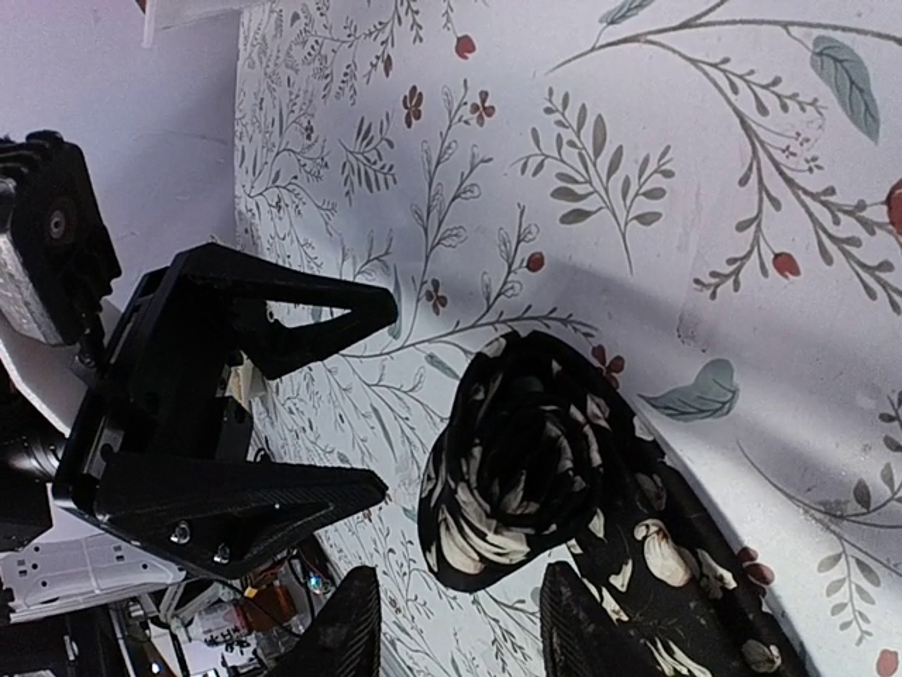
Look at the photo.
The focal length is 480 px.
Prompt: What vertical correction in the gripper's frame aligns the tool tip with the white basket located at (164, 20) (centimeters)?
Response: up by 16.4

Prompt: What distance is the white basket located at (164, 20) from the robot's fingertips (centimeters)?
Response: 30.3

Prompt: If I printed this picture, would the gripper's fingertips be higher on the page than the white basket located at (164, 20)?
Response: no

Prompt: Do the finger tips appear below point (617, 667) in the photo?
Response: no

